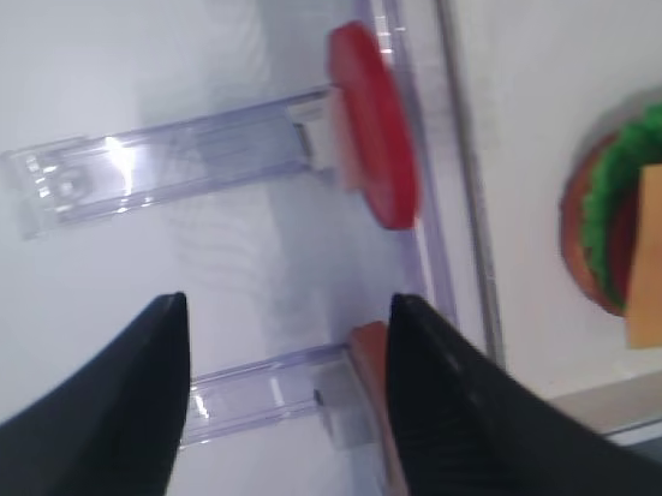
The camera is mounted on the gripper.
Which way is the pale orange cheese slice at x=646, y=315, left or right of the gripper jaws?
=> For the pale orange cheese slice at x=646, y=315, it's right.
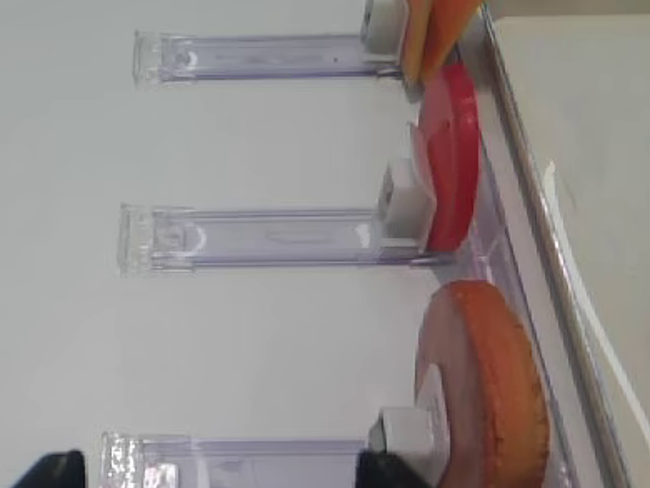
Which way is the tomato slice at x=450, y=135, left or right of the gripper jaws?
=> For the tomato slice at x=450, y=135, it's right.
